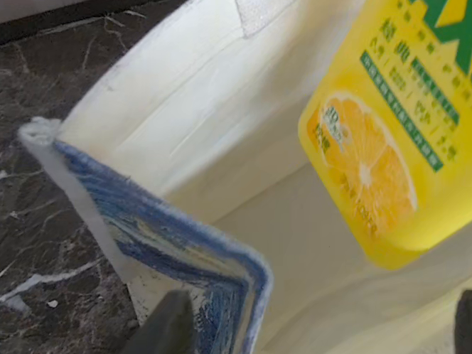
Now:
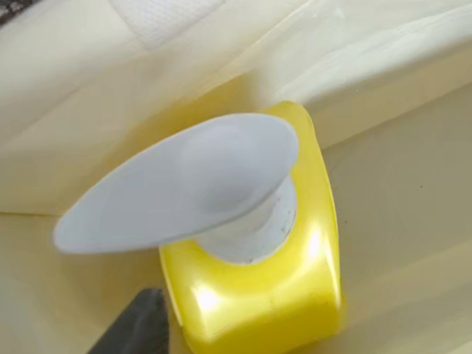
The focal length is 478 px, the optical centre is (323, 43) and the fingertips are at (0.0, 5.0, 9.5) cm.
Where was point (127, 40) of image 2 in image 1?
[237, 28]
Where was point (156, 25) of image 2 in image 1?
[254, 18]
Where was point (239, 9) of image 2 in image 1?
[291, 14]
